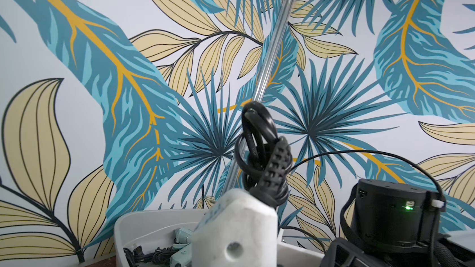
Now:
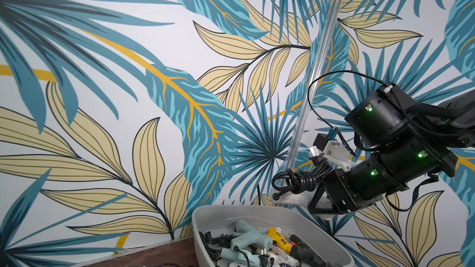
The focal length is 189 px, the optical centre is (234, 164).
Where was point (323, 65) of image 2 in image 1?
[273, 65]
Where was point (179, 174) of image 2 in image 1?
[97, 169]
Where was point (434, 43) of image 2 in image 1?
[366, 62]
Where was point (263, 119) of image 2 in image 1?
[212, 110]
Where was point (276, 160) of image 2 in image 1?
[223, 158]
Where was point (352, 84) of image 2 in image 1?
[298, 88]
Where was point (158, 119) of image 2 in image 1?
[59, 80]
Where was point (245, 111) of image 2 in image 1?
[192, 97]
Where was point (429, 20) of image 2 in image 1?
[362, 41]
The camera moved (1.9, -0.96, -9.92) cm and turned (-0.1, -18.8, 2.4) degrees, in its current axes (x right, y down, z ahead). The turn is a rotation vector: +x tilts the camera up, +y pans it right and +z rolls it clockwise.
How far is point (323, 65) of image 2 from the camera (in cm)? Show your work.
Same point in image 1: (273, 65)
Lens distortion: small, but non-square pixels can throw off triangulation
Depth by eye ≈ 81.6 cm
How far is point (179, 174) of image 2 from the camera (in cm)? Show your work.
Same point in image 1: (97, 169)
Lens distortion: small
Corrected for the turn = (97, 169) rotated by (0.1, 18.8, -2.4) degrees = (176, 172)
Disparity in x = 176 − 179 = -3 px, too small to triangulate
Depth by eye ≈ 57.2 cm
